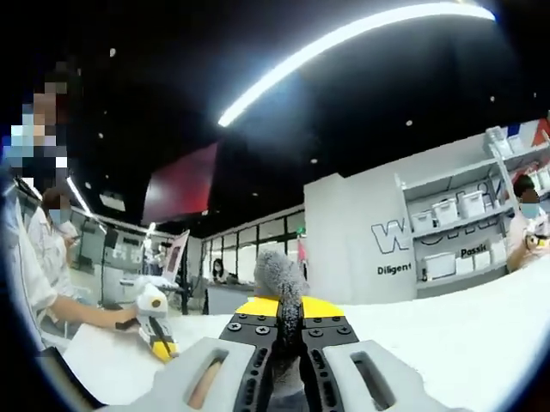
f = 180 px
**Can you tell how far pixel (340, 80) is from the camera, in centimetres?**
152.2 centimetres

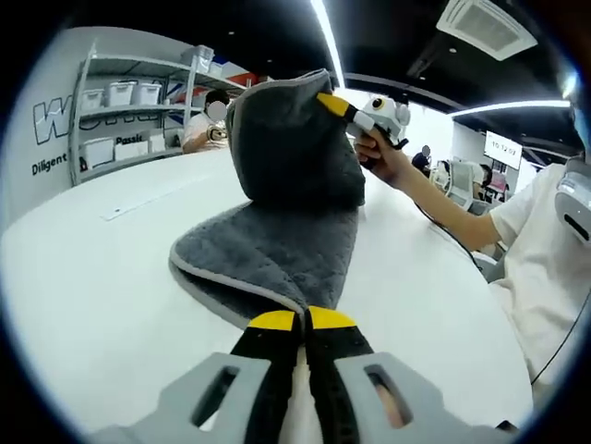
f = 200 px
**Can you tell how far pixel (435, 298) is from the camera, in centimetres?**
14.9 centimetres

